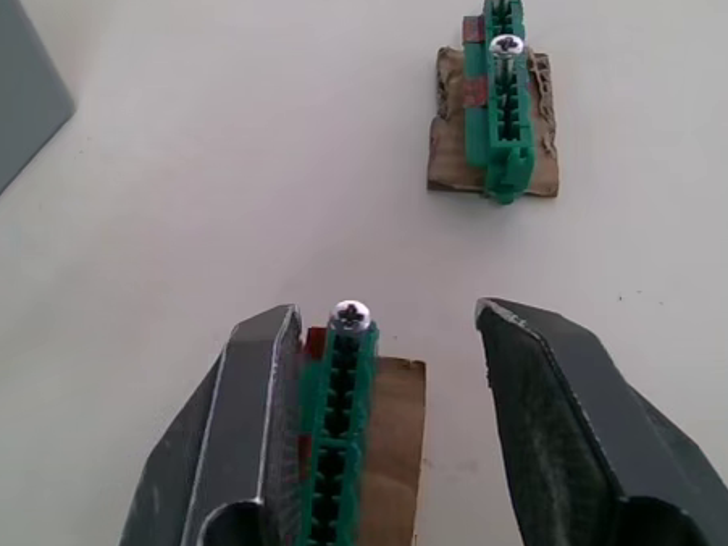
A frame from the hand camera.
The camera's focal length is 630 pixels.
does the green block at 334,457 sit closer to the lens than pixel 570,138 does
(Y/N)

Y

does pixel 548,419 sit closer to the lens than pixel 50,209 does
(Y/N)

Y

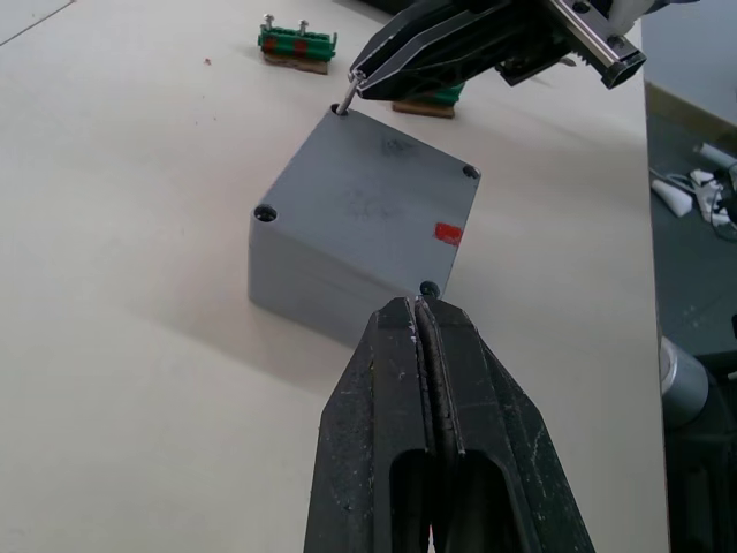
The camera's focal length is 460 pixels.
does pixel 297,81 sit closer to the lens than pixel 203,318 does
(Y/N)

N

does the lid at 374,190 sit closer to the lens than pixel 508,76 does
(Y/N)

Y

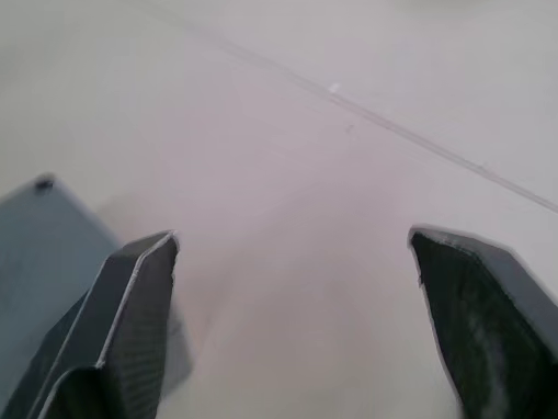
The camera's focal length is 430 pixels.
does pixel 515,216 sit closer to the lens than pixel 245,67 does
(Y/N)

Y

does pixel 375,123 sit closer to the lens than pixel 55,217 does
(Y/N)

N

